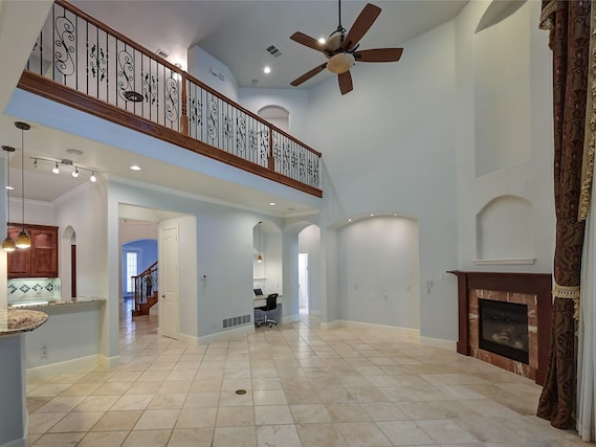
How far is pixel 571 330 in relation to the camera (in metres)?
3.11

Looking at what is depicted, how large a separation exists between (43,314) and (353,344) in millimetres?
4921

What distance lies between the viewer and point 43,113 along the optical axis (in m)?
3.41

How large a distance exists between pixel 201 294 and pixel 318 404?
3678mm

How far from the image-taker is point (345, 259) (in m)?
8.35

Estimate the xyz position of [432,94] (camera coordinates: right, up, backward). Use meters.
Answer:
(2.68, 2.57, -6.48)

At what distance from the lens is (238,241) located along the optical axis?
7.50m

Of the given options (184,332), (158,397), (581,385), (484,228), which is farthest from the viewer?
(184,332)

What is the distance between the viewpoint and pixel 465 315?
5627 mm

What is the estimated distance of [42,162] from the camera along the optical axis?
469cm

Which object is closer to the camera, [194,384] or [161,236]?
[194,384]

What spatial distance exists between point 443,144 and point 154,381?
6184mm

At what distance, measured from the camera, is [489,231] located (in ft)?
17.7

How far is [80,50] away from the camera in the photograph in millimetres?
6446

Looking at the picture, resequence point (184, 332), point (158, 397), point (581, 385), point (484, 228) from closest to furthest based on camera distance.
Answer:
point (581, 385)
point (158, 397)
point (484, 228)
point (184, 332)

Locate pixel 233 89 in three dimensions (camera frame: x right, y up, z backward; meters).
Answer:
(-1.60, 3.33, -8.30)

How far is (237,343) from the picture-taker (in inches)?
259

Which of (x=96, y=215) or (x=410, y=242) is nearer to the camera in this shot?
(x=96, y=215)

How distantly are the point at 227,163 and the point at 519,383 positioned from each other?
5323mm

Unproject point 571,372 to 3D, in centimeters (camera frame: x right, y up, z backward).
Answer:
(263, -143, -307)

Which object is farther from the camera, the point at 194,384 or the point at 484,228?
the point at 484,228

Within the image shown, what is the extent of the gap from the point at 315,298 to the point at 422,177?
524 cm

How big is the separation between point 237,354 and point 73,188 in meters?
4.26
